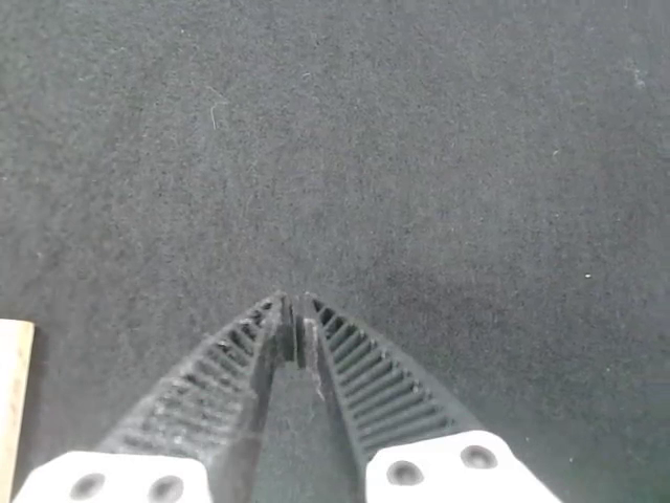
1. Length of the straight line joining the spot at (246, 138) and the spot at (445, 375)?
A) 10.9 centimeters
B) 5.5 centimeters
A) 10.9 centimeters
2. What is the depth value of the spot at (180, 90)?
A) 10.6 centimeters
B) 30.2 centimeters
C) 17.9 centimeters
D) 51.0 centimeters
C) 17.9 centimeters
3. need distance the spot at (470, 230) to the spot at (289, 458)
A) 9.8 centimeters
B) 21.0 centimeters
A) 9.8 centimeters
